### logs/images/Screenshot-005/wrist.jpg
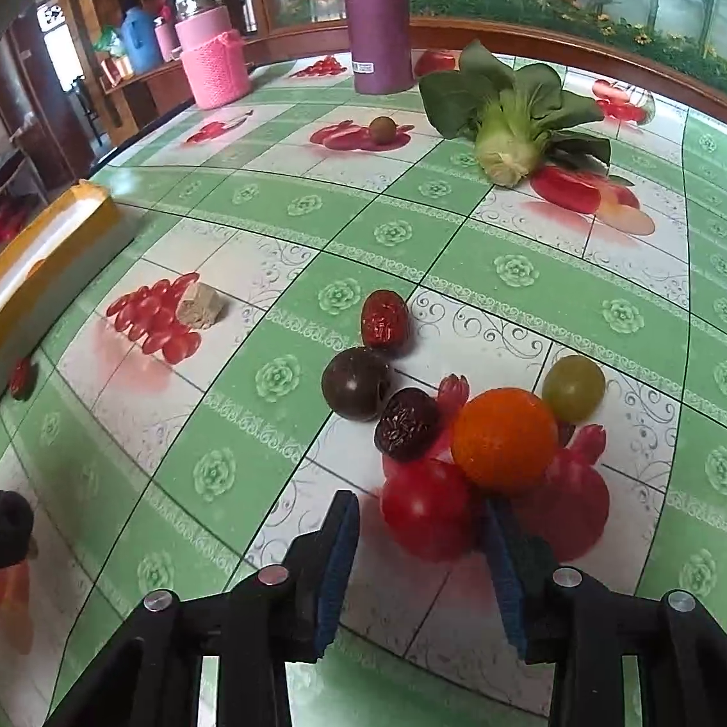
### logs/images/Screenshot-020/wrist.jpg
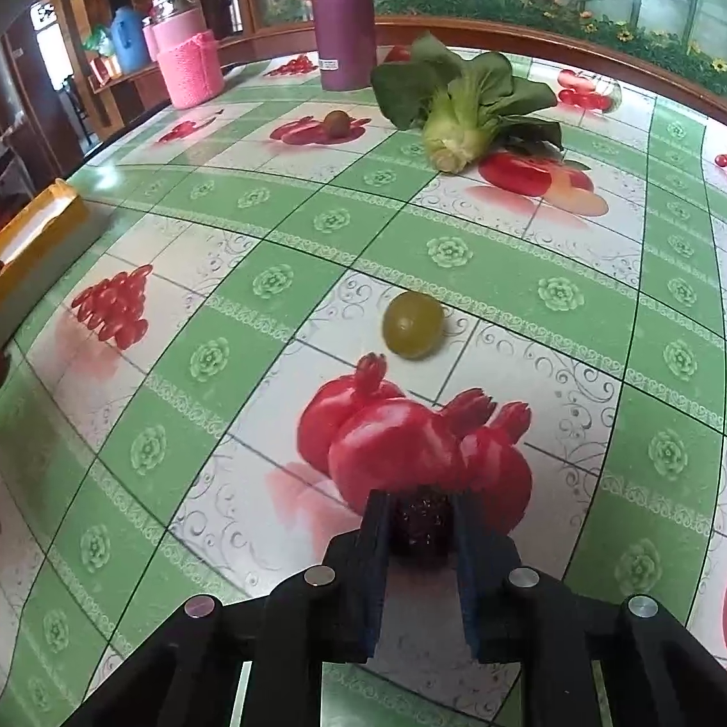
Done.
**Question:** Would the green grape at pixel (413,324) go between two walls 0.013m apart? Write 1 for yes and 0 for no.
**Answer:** 0

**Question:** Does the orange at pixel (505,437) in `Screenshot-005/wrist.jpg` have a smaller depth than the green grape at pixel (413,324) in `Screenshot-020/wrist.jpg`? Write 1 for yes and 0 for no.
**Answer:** 1

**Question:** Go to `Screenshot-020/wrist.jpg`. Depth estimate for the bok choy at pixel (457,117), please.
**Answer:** Roughly 0.197m

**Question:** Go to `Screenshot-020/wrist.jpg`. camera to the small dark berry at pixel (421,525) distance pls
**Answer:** Roughly 0.116m

